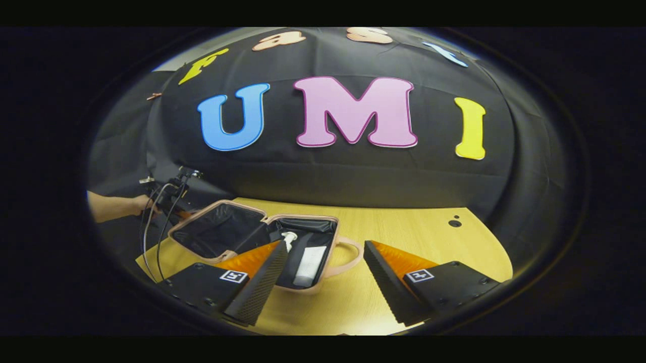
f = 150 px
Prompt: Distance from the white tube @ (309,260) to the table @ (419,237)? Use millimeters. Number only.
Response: 367

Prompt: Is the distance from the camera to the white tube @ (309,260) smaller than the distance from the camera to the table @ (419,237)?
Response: yep

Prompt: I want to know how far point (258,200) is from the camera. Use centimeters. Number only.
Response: 71.1

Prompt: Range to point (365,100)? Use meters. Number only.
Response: 0.354

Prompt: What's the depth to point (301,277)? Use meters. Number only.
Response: 0.298

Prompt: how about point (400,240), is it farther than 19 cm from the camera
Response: yep

